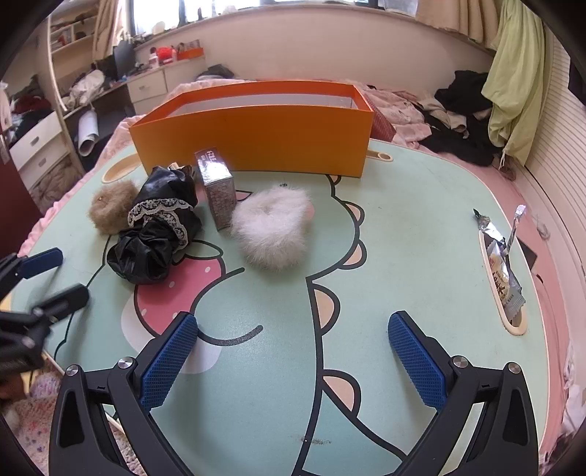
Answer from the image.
Edge to edge, the small brown carton spans 0.019 m.
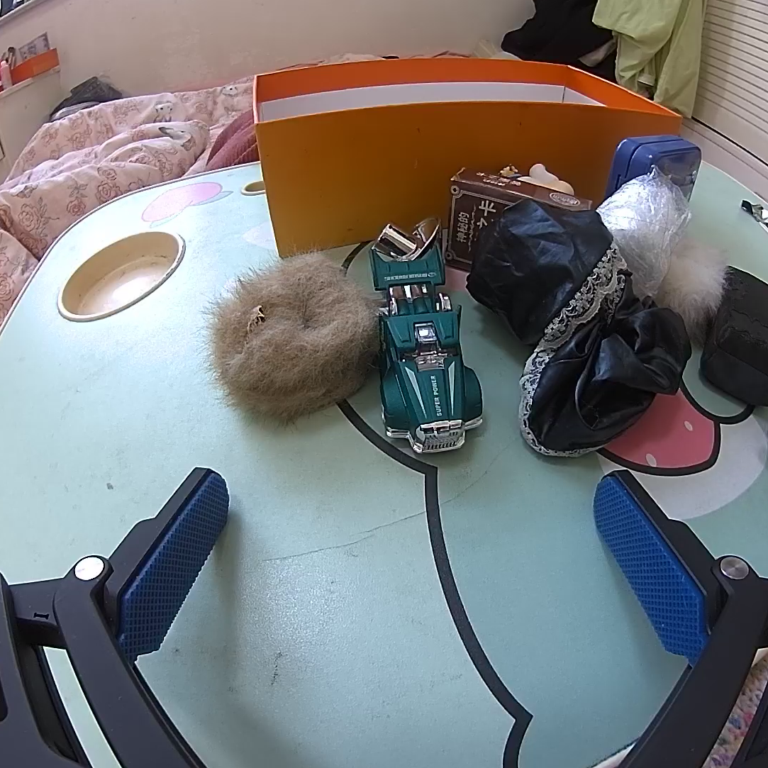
Edge to edge, the brown fur scrunchie spans 0.053 m.
